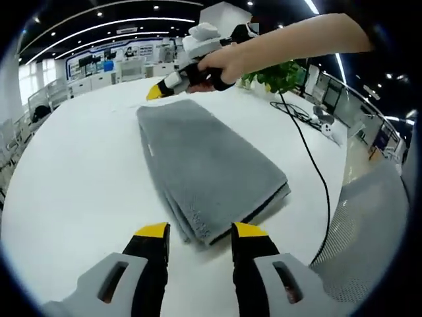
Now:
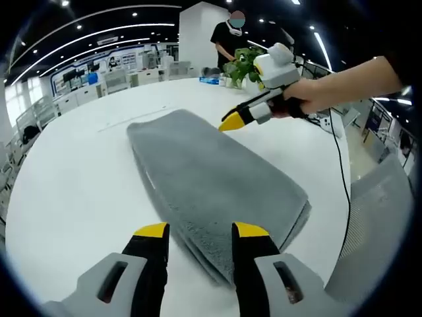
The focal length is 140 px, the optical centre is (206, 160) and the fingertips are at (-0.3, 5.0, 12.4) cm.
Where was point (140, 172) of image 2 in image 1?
[145, 154]
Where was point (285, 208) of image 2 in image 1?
[264, 186]
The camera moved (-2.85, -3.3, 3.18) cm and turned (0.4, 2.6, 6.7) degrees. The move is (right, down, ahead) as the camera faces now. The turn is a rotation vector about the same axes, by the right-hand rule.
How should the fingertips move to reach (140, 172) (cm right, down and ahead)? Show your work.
Match in image 1: (145, 154)
Lens distortion: too large to triangulate
Depth ~ 21.2 cm
Right of the camera ~ -11.0 cm
Down from the camera ~ 2.0 cm
From the fingertips = (right, down, depth) - fingertips = (-11.0, 2.0, 21.2) - (-0.3, 5.0, 12.4) = (-10.7, -3.0, 8.8) cm
Would the fingertips close on that exact spot? no
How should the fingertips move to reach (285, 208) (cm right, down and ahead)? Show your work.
Match in image 1: (264, 186)
Lens distortion: too large to triangulate
Depth ~ 16.6 cm
Right of the camera ~ 11.0 cm
Down from the camera ~ 6.7 cm
From the fingertips = (right, down, depth) - fingertips = (11.0, 6.7, 16.6) - (-0.3, 5.0, 12.4) = (11.3, 1.7, 4.2) cm
Would the fingertips close on that exact spot? no
